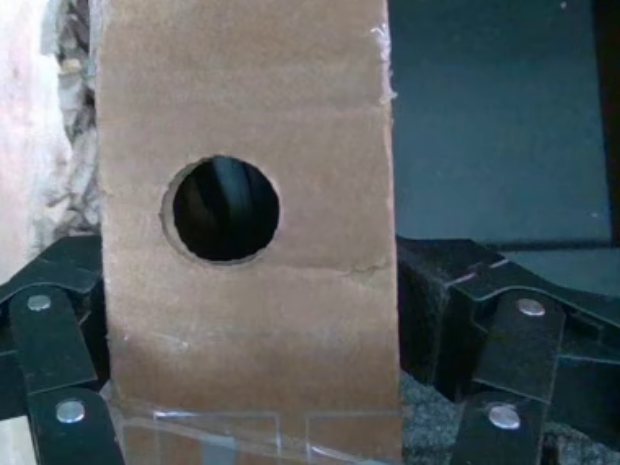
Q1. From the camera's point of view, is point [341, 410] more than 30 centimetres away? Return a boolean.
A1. False

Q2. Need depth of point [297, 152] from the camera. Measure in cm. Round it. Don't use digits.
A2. Thirteen centimetres.

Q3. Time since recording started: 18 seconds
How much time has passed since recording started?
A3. 18 seconds

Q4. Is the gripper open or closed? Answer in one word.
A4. Open

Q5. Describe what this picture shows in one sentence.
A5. A piece of brown cardboard with a round hole and clear tape near the bottom sits between two black gripper fingers, with a dark flat surface to the right.

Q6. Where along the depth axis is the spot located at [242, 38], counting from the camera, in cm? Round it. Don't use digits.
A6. Twelve centimetres.

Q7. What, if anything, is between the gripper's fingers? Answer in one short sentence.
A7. A brown cardboard box with a round hole is between the fingers.

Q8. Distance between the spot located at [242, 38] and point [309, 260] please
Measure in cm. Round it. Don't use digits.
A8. Four centimetres.

